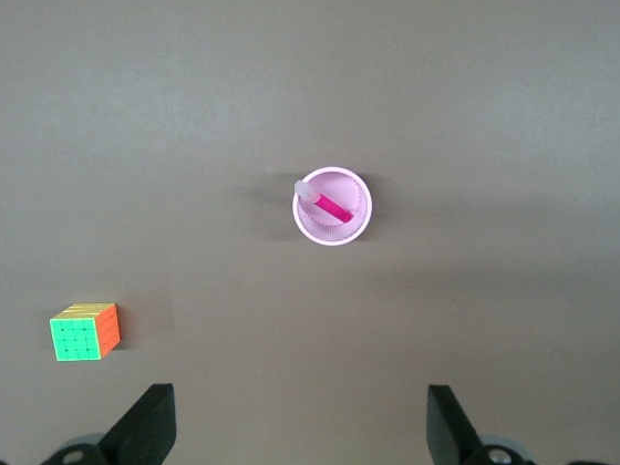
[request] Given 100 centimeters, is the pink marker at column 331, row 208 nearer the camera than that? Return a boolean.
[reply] true
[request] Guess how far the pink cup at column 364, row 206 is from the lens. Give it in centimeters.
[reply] 51.3 centimeters
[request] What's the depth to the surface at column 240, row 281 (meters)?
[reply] 0.610 meters
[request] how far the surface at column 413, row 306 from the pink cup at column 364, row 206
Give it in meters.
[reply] 0.187 meters
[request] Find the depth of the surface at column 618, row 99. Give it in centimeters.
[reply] 55.1 centimeters
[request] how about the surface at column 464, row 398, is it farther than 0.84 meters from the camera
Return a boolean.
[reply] false
